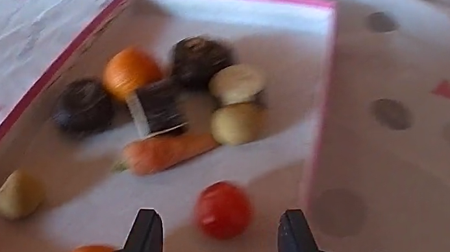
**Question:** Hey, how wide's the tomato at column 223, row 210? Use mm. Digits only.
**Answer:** 29

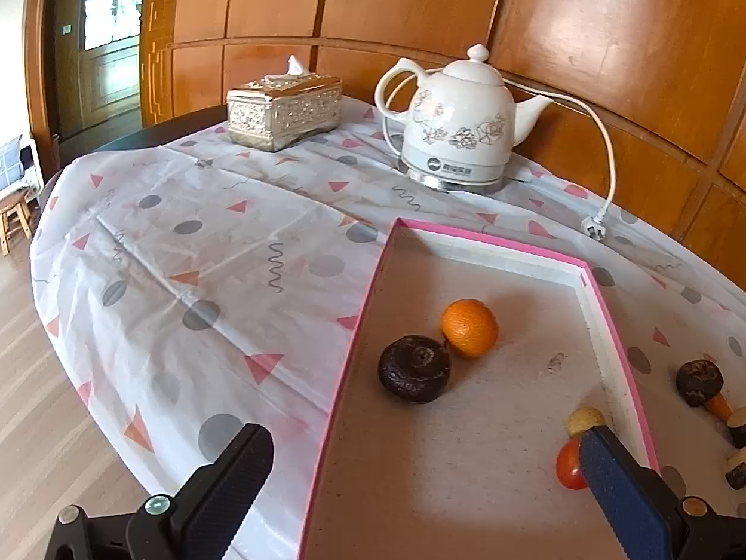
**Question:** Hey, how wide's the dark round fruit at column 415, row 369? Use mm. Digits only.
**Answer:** 42

